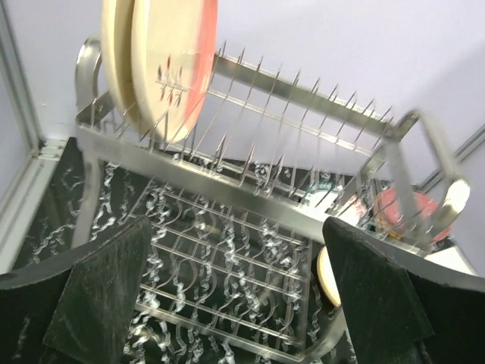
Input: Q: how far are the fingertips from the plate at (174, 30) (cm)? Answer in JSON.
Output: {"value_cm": 23.0}
